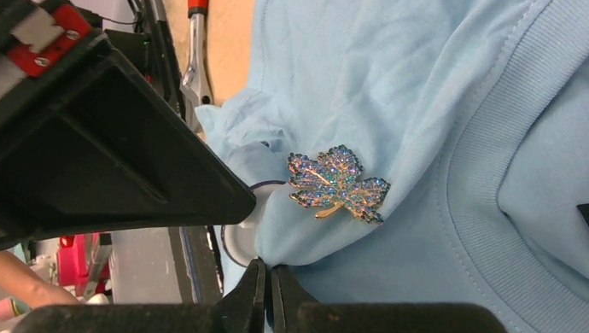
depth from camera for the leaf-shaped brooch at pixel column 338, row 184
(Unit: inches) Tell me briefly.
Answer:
That's 5.9 inches.
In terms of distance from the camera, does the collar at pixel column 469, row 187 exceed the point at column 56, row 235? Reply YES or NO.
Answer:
YES
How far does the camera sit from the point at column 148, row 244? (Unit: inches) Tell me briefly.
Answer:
Roughly 22.4 inches from the viewpoint.
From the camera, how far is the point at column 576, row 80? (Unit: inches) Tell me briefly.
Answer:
4.8 inches.
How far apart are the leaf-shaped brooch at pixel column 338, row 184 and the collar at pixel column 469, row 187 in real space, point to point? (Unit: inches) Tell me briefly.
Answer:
About 2.0 inches apart.
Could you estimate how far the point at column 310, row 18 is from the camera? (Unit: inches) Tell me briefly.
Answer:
Its depth is about 9.7 inches.
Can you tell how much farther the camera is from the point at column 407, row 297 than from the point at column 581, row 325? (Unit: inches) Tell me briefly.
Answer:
The point at column 407, row 297 is farther by 1.5 inches.
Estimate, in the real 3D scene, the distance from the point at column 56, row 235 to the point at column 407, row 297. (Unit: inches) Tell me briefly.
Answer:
Roughly 5.5 inches.
